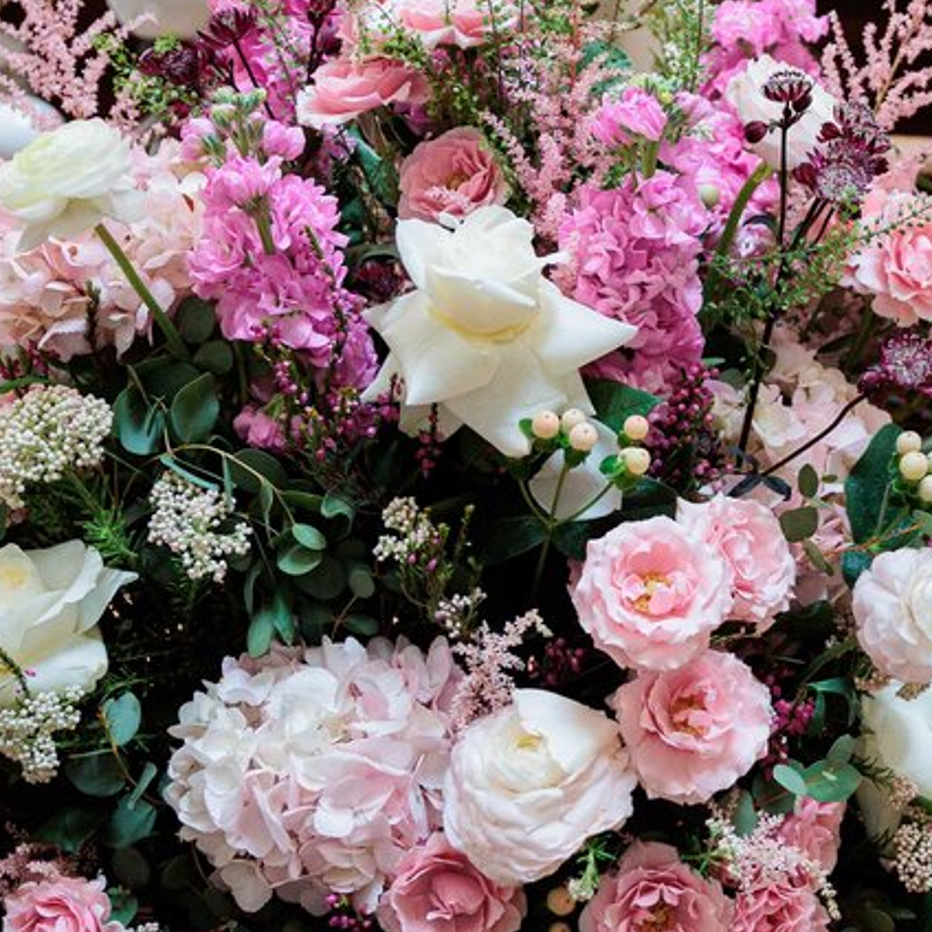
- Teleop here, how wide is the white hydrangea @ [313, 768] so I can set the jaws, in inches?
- 4.6 in.
